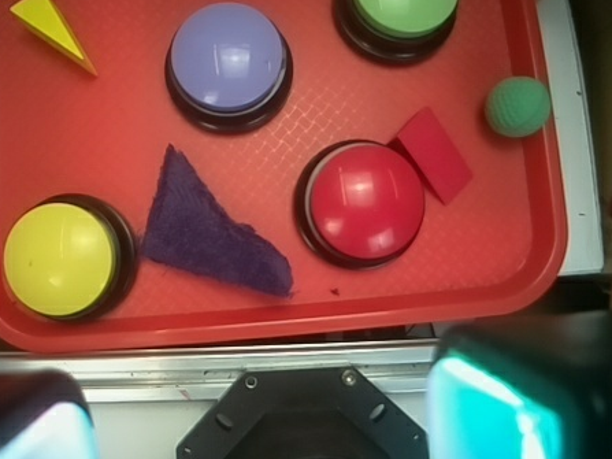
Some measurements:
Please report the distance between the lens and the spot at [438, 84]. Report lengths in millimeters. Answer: Approx. 323 mm.
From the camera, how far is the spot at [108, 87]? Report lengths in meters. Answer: Approx. 0.300 m.
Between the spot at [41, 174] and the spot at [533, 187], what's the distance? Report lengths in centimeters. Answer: Approx. 34.0 cm.
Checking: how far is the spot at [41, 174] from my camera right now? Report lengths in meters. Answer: Approx. 0.291 m.
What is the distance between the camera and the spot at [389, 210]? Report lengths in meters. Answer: Approx. 0.292 m.
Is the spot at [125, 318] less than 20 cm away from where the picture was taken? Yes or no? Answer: No.
